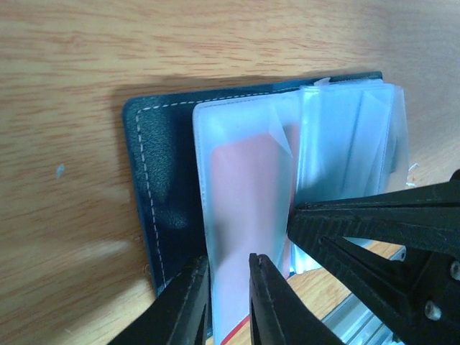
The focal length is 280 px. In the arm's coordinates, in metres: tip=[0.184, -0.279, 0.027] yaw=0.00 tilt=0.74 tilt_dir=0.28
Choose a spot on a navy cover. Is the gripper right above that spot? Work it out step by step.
Navy cover: at (154, 180)
Spot straight below the gripper: (215, 260)
Gap right in the image ≈ -0.017 m
Gap up in the image ≈ 0.032 m
Image right, in the arm's axes = (cos(yaw), sin(yaw)) = (cos(0.00), sin(0.00)) = (1.000, 0.000)
Image up, in the arm's axes = (-sin(yaw), cos(yaw)) = (0.000, 1.000)
Move = gap right · image right + gap up · image up = -0.017 · (1.000, 0.000) + 0.032 · (0.000, 1.000) = (-0.017, 0.032) m
Target = tip + move = (0.184, -0.279) + (-0.017, 0.032) = (0.167, -0.247) m
Length of the move = √((-0.017)² + 0.032²) = 0.036 m
Lined up (within 0.02 m)? 0.036 ≥ 0.02, so no
